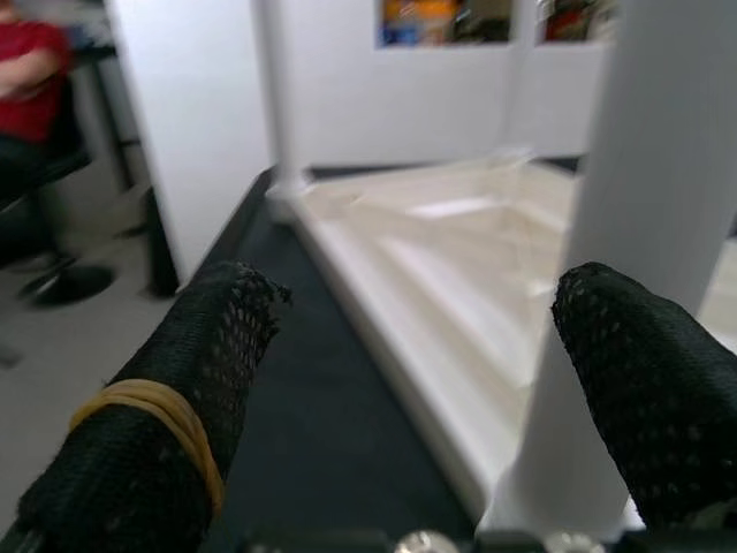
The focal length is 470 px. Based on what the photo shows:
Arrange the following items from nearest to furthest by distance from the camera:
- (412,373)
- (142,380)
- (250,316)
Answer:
(142,380)
(250,316)
(412,373)

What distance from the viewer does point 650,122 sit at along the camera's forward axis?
9.4 centimetres

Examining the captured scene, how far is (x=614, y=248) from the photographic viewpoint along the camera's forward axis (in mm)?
104

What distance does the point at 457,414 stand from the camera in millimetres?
251

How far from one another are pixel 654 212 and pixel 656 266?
1.2 cm

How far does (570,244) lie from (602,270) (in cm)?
2.0

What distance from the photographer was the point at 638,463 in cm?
7.0

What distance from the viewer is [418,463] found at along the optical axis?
25.0cm

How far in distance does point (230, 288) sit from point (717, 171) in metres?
0.094

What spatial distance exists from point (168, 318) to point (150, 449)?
2.3 cm

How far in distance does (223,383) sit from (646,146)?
91 millimetres

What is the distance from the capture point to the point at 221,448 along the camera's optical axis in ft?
0.215

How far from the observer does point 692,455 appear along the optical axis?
0.062m

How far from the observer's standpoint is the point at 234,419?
71 millimetres

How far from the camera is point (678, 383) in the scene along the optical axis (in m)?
0.066

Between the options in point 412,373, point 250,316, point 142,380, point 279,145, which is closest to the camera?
point 142,380

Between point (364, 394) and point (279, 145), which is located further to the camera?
point (279, 145)

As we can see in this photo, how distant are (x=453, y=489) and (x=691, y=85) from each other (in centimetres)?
20.6

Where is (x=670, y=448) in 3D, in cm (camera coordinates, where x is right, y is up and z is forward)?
(4.1, -2.4, 6.5)

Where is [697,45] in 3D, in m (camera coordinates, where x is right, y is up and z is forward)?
(0.059, 0.041, 0.086)

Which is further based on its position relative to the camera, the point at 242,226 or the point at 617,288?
the point at 242,226

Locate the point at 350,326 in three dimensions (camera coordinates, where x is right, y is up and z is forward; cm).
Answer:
(-1.4, -4.2, 36.1)
